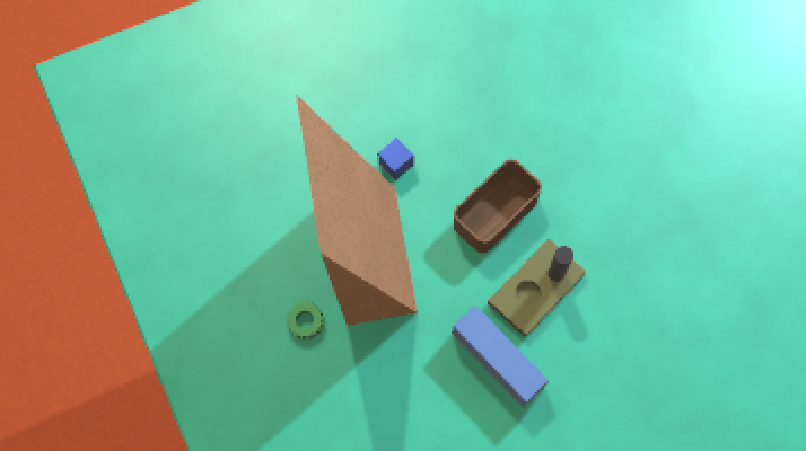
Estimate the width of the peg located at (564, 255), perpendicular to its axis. 0.6 inches
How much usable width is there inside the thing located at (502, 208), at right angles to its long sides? 1.5 inches
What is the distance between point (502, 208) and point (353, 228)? 7.3 inches
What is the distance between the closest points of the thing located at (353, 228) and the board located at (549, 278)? 2.4 inches
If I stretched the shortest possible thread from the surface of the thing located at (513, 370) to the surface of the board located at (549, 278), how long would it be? 0.6 inches
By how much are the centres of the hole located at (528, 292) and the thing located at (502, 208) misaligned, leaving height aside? 3.1 inches
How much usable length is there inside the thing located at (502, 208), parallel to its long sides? 2.8 inches
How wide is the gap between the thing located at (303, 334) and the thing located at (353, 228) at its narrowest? 0.7 inches
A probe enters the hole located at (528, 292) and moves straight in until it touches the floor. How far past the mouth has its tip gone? 0.3 inches
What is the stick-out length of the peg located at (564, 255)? 2.0 inches
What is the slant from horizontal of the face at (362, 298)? 90°
